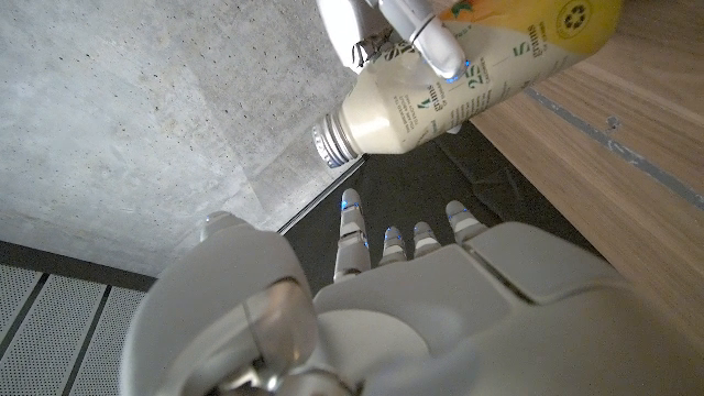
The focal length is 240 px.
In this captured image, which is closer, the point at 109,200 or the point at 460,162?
the point at 460,162

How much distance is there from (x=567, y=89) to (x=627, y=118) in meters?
0.070

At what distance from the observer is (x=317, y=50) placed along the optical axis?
28.38 inches

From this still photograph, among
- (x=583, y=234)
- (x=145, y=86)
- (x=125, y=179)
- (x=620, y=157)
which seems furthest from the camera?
(x=125, y=179)

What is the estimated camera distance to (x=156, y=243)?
110.1 cm

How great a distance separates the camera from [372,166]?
90.5 centimetres

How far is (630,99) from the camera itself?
0.219m

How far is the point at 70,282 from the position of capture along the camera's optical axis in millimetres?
1011

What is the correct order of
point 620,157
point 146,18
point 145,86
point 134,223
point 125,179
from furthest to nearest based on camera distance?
point 134,223
point 125,179
point 145,86
point 146,18
point 620,157

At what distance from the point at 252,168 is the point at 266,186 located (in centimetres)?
9.8

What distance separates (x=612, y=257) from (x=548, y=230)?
0.101 metres

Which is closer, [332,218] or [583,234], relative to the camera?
[583,234]

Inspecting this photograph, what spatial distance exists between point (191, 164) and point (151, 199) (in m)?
0.233

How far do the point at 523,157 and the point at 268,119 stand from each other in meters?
0.727

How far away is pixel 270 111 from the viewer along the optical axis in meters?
0.811

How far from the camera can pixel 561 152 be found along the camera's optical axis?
0.365 m

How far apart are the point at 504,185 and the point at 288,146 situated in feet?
2.292

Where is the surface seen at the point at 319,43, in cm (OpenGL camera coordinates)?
(-8.0, 43.0, -71.0)

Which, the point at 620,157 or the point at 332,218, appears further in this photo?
the point at 332,218

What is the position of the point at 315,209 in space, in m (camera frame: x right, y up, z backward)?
(-0.133, -0.019, -1.020)

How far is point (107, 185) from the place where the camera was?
0.855 meters

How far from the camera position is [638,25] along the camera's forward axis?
18.1 cm

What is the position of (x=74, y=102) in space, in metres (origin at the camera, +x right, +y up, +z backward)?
(-0.747, 0.256, -0.671)
